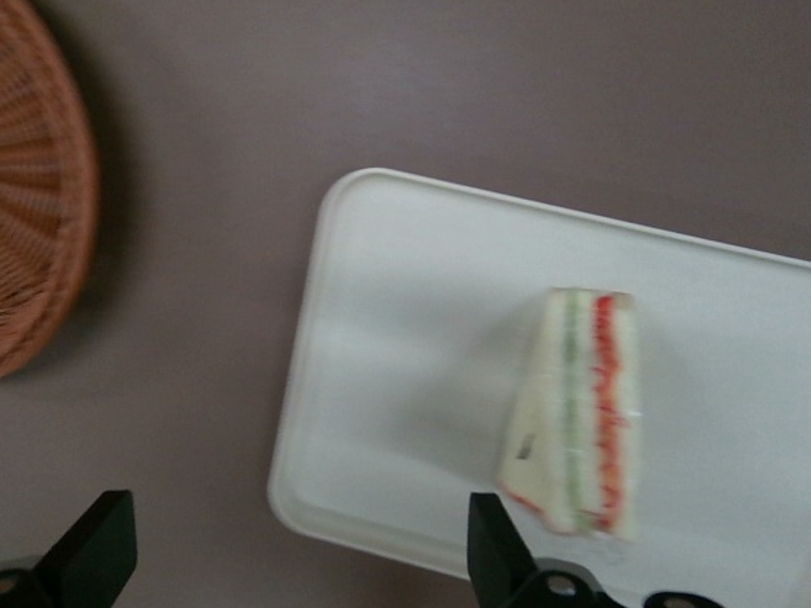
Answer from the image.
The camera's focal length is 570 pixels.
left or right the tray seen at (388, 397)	right
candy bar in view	no
